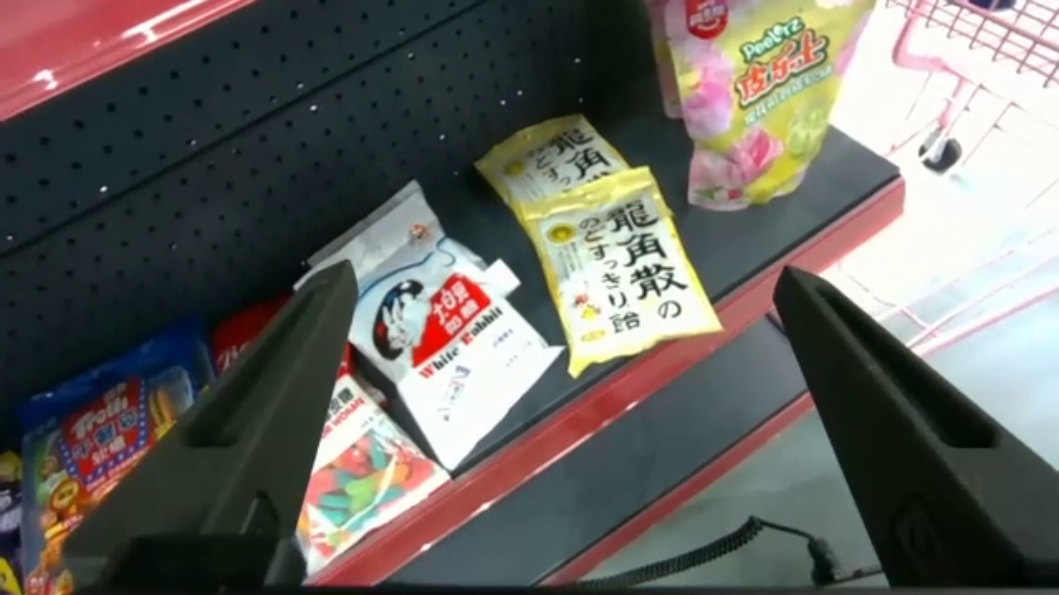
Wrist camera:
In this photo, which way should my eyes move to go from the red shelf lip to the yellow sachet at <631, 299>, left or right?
right
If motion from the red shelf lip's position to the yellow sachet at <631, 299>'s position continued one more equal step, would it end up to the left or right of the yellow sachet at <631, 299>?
right
